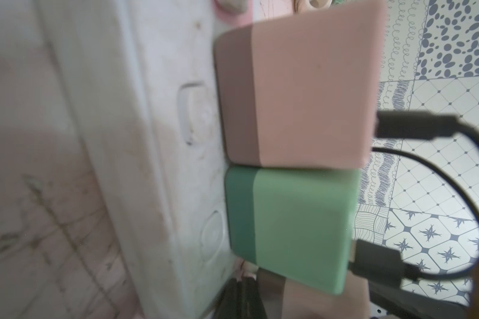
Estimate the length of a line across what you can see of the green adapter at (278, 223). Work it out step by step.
True size ~ 4.5 cm
Endpoints: (227, 217), (352, 233)
Size in pixels = sqrt((352 - 227)**2 + (233 - 217)**2) = 126 px
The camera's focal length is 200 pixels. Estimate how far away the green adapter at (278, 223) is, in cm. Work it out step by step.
Depth = focal length * true size / size in pixels = 200 * 4.5 / 126 = 7.1 cm
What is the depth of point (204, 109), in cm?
6.1
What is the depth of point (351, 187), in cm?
6.1
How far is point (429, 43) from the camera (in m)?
0.532
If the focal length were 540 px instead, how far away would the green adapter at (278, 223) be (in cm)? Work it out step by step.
Depth = focal length * true size / size in pixels = 540 * 4.5 / 126 = 19.3 cm
